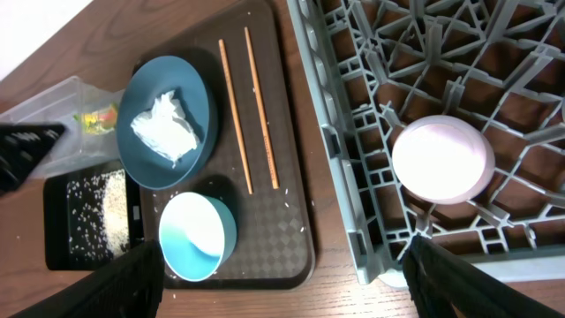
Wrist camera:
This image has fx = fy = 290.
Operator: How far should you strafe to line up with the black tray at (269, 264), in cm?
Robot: 1.5 centimeters left
